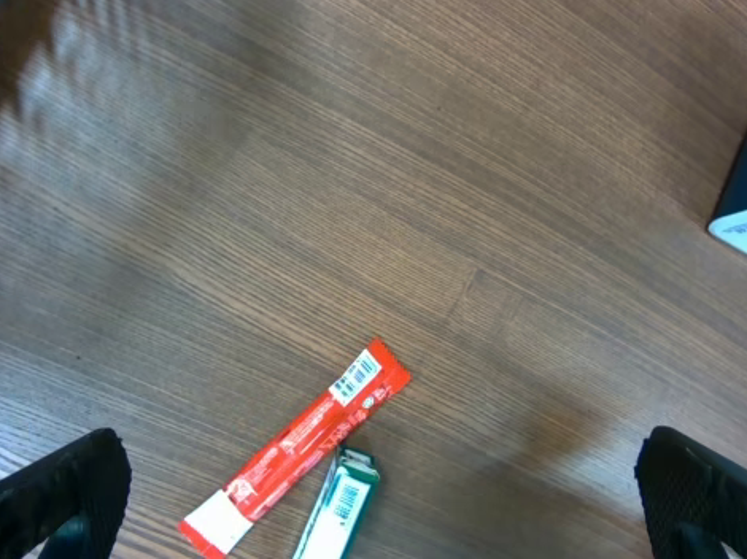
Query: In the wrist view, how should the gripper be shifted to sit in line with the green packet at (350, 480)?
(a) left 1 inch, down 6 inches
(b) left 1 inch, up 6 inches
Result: (a) left 1 inch, down 6 inches
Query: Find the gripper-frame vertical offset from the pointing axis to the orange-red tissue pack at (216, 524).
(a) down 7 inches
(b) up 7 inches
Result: (a) down 7 inches
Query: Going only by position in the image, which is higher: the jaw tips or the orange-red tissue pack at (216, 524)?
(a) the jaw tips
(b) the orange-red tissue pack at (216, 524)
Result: (a) the jaw tips
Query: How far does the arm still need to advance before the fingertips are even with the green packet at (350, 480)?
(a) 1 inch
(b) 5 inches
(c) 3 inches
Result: (b) 5 inches
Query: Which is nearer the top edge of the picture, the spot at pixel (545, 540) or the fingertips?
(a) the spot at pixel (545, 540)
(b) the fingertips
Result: (b) the fingertips
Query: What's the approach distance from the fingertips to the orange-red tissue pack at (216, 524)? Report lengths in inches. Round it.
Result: 5 inches.
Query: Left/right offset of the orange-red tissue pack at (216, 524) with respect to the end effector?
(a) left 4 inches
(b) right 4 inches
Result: (a) left 4 inches
